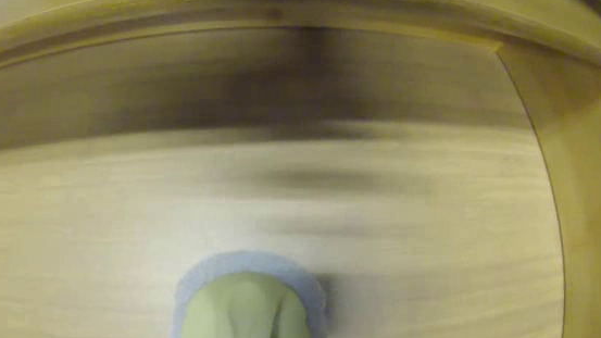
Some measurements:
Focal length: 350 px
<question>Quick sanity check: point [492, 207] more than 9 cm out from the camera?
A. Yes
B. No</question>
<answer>A</answer>
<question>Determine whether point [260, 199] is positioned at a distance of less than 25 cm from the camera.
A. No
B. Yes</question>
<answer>B</answer>
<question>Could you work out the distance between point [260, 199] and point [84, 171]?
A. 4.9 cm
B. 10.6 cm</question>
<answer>B</answer>
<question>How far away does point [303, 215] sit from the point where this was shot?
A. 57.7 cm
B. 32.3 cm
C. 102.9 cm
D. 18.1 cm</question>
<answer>D</answer>
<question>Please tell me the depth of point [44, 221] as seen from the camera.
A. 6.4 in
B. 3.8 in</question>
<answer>A</answer>
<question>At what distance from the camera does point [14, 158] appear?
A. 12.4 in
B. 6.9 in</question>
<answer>B</answer>
